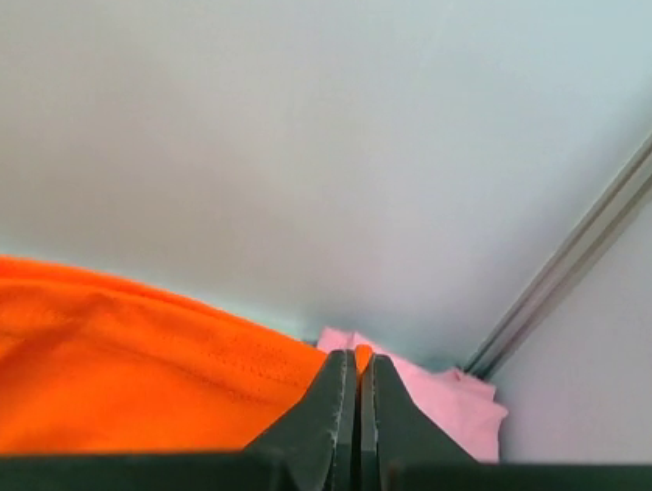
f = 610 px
How far are the hem at (106, 334) and the surface at (557, 53) from each other?
[A] 11.5 cm [B] 47.4 cm [C] 23.4 cm [D] 95.9 cm
=> B
Tell me the distance from the viewpoint to the hem at (106, 334).
[A] 20.0 cm [B] 73.8 cm [C] 10.4 cm [D] 38.5 cm
=> A
From where this photo was taken, how far away is the surface at (184, 197)?
[A] 68.0 cm [B] 104.7 cm
=> A
Estimate how far the surface at (176, 169) lies from the surface at (354, 426) in the physical scene.
[A] 20.7 cm [B] 59.0 cm [C] 29.3 cm [D] 41.6 cm
=> B
depth of the surface at (167, 108)
[A] 12.7 cm [B] 60.4 cm [C] 27.7 cm
=> B
What is the distance between the camera and the surface at (557, 53)?
[A] 98.0 cm [B] 180.4 cm [C] 53.2 cm [D] 332.0 cm
=> C
From the surface at (184, 197), how far is the surface at (635, 401)?
[A] 50.0 cm [B] 78.2 cm
=> A
